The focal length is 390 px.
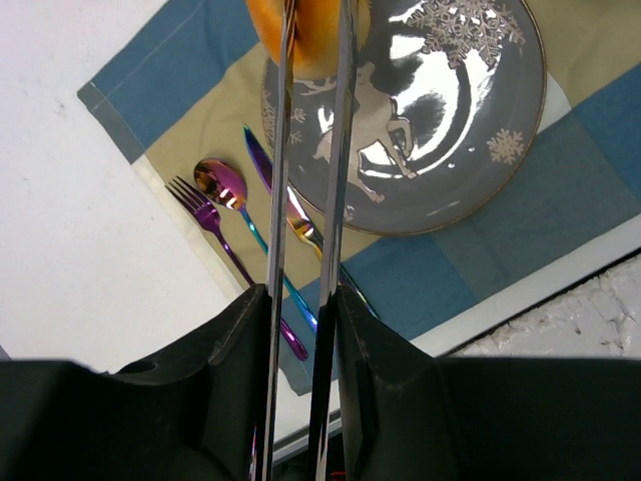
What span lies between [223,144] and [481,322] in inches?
11.00

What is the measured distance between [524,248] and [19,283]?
0.54 metres

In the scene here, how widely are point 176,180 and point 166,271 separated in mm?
97

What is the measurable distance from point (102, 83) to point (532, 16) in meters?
0.37

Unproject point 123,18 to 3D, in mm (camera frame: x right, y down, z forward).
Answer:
(-176, -209, 354)

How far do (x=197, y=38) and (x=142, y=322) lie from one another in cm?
29.3

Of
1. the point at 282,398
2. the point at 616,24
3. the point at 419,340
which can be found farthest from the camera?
the point at 282,398

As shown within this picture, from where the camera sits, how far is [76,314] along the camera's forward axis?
44.9 cm

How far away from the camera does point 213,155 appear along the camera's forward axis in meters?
0.36

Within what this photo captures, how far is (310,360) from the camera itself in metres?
0.39

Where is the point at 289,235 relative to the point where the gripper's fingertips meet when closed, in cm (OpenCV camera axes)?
(-1.9, -2.7, 21.4)

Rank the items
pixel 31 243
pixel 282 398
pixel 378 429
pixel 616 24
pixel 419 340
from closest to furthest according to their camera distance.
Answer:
1. pixel 378 429
2. pixel 616 24
3. pixel 419 340
4. pixel 282 398
5. pixel 31 243

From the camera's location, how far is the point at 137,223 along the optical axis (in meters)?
0.40

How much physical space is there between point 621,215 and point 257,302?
310 millimetres

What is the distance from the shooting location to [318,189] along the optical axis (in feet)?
1.10

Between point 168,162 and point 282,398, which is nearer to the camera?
point 168,162

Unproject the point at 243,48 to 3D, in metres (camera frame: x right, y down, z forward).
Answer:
(-0.061, -0.168, 0.330)

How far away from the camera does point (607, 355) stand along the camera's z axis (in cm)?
32.4

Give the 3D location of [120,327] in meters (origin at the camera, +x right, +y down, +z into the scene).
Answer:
(-0.220, 0.091, 0.438)

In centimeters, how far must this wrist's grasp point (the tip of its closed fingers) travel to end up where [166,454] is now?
9.7

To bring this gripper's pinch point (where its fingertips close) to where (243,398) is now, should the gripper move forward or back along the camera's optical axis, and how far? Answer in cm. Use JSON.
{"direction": "back", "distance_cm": 5.7}

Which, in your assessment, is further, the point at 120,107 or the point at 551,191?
the point at 120,107

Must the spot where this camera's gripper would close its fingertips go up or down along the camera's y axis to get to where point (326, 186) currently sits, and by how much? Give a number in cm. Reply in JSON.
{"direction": "up", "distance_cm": 6.8}

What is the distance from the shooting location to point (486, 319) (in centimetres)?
34.1

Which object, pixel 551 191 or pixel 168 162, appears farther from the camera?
pixel 168 162

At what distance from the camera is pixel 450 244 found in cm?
32.9

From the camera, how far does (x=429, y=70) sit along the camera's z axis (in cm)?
29.9
